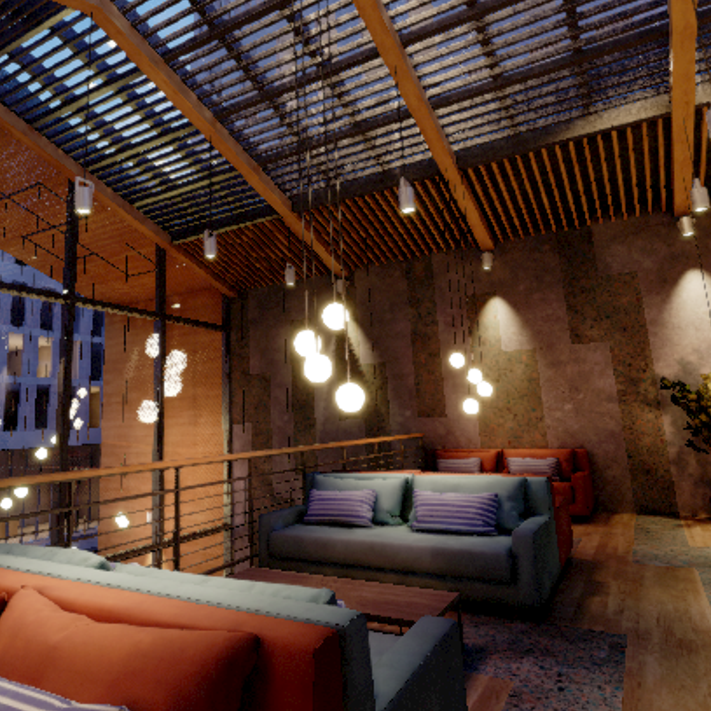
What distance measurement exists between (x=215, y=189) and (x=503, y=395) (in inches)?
226

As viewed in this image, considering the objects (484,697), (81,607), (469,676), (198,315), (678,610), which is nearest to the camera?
(81,607)

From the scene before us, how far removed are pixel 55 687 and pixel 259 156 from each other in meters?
7.87

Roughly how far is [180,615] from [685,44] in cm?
692

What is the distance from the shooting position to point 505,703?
3102 millimetres

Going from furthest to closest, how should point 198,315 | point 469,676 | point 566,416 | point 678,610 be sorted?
point 198,315
point 566,416
point 678,610
point 469,676

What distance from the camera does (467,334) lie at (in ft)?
31.8

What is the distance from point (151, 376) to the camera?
41.6 ft

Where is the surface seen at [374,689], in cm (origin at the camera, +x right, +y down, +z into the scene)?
(4, 104, 190)

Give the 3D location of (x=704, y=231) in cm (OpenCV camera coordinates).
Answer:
(482, -180, 841)

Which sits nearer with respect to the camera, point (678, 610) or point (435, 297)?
point (678, 610)

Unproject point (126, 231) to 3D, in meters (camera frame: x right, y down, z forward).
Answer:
(-4.44, -2.41, 10.14)

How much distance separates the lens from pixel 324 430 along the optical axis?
10685mm

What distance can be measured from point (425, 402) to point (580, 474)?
2674 mm

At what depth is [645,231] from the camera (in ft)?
28.6

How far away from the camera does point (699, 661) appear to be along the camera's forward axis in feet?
12.0

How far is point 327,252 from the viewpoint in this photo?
32.6 ft

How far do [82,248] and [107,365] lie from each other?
3548 mm

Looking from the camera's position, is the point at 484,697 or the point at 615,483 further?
the point at 615,483

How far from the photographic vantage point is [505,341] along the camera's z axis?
942 cm

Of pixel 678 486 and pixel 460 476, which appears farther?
pixel 678 486

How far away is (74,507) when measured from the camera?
3536mm

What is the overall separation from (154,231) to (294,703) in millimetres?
9437
